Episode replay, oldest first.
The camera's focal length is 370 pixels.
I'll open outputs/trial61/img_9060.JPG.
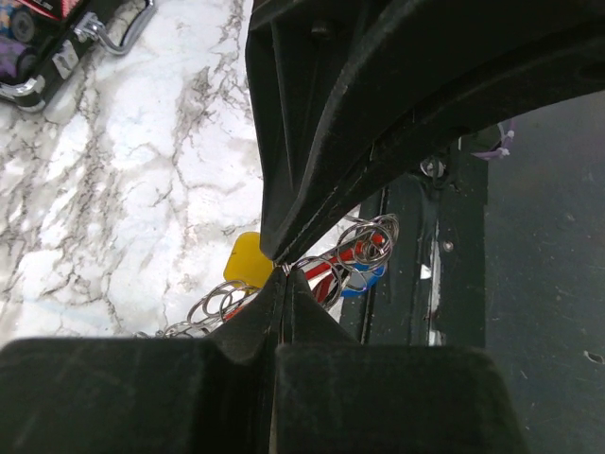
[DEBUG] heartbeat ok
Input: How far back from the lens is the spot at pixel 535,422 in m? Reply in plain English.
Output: Looks like 0.353 m.
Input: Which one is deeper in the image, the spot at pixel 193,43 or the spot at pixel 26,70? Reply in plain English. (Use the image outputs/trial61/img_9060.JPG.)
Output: It's the spot at pixel 193,43.
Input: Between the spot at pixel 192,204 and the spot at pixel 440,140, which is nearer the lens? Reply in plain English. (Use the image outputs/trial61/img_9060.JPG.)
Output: Closer: the spot at pixel 440,140
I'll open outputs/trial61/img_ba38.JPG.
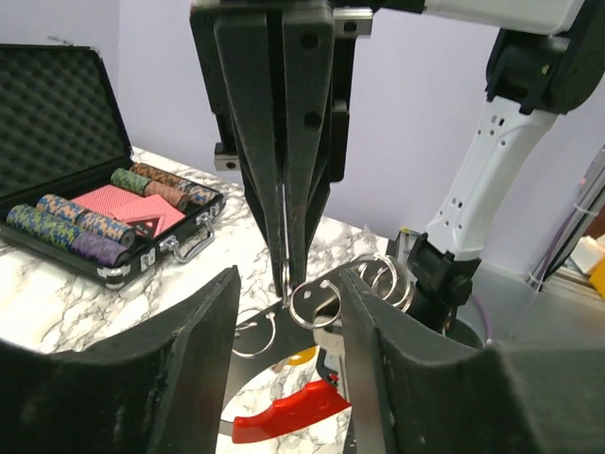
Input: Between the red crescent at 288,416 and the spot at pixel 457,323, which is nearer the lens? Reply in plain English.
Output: The nearer one is the red crescent at 288,416.
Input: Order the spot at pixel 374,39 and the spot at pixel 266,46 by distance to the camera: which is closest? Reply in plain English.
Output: The spot at pixel 266,46 is closer.
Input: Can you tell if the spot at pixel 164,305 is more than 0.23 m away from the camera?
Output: yes
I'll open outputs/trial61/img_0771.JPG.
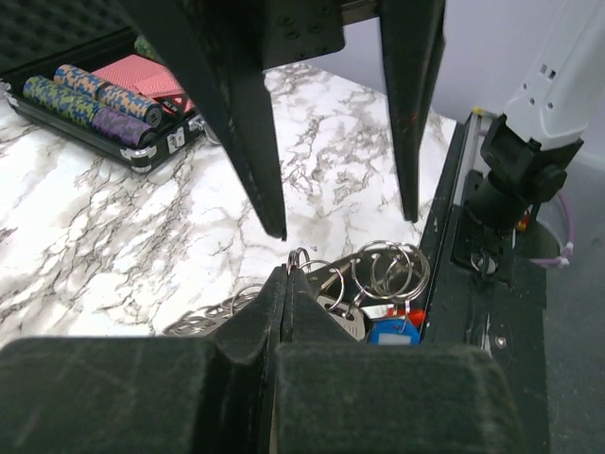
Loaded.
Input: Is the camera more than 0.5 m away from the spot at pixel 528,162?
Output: no
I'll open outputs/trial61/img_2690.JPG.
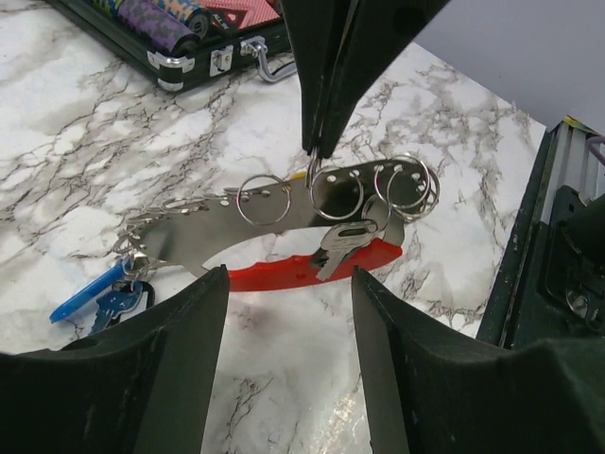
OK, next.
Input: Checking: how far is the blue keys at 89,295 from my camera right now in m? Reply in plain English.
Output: Estimated at 0.203 m.
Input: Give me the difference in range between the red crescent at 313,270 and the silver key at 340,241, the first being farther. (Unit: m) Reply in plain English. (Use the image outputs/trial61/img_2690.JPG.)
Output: Just about 0.030 m.
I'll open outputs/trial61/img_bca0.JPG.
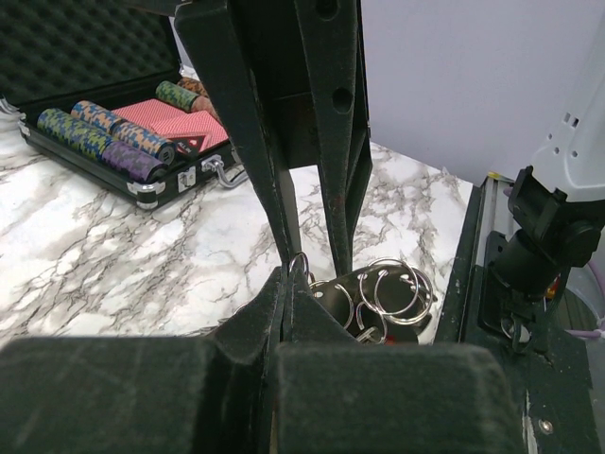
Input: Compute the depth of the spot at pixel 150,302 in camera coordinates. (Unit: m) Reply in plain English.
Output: It's roughly 0.325 m from the lens.
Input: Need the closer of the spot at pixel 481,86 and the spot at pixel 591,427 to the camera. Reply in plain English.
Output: The spot at pixel 591,427 is in front.
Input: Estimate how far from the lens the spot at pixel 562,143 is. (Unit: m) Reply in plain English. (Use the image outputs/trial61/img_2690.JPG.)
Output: 0.541 m or so.
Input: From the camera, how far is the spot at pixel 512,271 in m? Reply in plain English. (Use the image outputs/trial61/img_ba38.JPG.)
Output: Roughly 0.795 m from the viewpoint.
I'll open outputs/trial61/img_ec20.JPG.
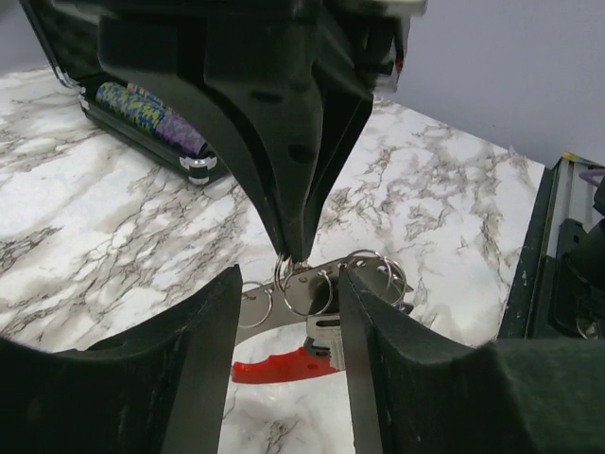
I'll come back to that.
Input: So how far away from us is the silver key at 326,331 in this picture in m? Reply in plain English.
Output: Around 0.179 m.
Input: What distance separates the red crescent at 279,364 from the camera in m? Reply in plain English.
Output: Looks like 0.219 m.
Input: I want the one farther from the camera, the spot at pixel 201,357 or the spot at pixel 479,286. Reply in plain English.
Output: The spot at pixel 479,286 is the more distant one.
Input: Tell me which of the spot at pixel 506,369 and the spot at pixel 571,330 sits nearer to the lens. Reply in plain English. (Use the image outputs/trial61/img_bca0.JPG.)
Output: Should be the spot at pixel 506,369.
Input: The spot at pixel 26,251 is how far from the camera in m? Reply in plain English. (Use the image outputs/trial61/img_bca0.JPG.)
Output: Close to 0.337 m.
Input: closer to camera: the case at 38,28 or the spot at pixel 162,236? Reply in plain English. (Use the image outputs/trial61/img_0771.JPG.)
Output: The spot at pixel 162,236 sits closer.
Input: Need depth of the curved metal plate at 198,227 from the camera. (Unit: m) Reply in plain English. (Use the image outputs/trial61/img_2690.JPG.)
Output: That's 0.178 m.
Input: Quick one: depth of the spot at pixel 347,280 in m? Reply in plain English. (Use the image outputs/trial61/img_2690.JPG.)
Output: Roughly 0.277 m from the viewpoint.
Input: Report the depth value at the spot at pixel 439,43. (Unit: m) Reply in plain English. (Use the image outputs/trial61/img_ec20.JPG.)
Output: The camera is 0.618 m from the spot at pixel 439,43.
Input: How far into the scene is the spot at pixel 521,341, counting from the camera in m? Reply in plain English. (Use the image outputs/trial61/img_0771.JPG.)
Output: That's 0.376 m.
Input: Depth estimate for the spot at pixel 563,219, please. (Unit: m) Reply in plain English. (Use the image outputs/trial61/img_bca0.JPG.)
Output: The spot at pixel 563,219 sits about 0.348 m away.
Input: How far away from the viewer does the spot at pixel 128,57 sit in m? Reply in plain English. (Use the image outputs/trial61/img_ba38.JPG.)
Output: Around 0.837 m.
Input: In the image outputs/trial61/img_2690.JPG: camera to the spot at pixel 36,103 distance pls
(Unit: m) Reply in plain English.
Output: 0.283 m from the camera.
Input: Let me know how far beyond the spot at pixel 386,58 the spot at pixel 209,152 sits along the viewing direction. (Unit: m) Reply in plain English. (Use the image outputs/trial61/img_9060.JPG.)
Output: The spot at pixel 209,152 sits 0.315 m further back.
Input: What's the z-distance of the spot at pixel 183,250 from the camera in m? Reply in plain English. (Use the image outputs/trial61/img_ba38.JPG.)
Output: 0.586 m, roughly.
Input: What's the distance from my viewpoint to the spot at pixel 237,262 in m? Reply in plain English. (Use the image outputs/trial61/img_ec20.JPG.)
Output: Around 0.342 m.
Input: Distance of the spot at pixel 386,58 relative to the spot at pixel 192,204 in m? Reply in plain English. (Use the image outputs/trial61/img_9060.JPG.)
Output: I'd say 0.315 m.
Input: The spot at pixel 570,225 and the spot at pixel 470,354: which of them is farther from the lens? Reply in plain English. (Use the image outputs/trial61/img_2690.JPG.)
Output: I think the spot at pixel 570,225.
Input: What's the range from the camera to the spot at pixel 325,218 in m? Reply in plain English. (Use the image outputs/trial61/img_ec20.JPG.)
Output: Somewhere near 0.407 m.
